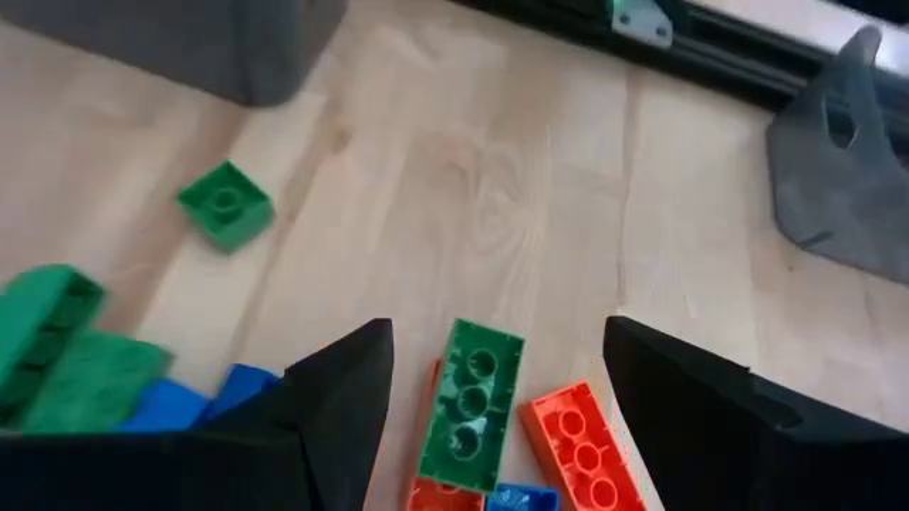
Q1. Is the horizontal gap from the green brick at [108, 366] to the left edge bigger than half the image width?
A1. no

Q2. In this photo, which edge of the green block at [475, 392] faces toward the green brick at [108, 366]: right or left?
A2. left

